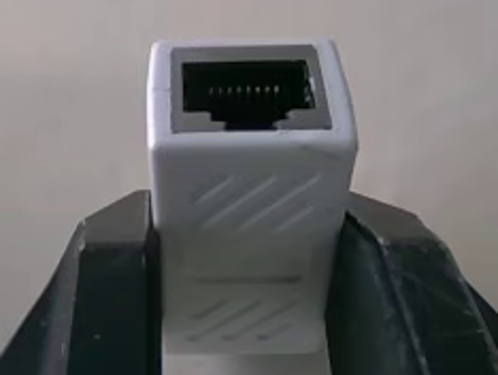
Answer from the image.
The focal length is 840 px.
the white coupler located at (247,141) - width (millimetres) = 20
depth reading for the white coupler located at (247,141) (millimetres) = 80
